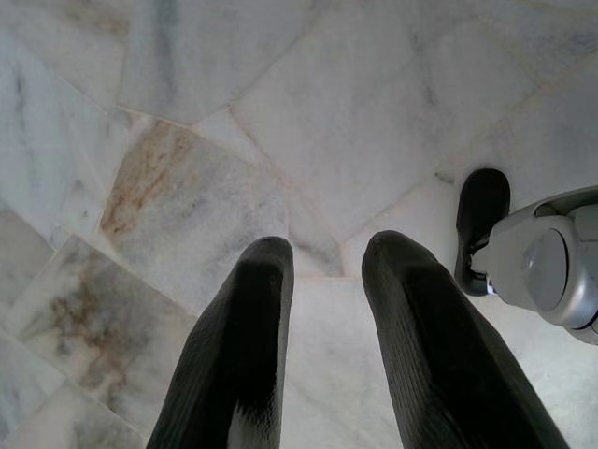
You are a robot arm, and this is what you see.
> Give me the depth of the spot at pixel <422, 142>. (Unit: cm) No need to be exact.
I'd estimate 63 centimetres.
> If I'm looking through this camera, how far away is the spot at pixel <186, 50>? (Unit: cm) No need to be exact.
71 centimetres from the camera.
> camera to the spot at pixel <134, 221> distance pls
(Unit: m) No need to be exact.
The depth is 0.79 metres.
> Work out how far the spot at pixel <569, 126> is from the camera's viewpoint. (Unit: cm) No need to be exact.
The depth is 57 centimetres.
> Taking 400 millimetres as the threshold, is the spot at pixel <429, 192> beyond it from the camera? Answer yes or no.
yes
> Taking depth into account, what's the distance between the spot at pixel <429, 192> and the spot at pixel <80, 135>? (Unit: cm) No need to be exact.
72 centimetres or so.
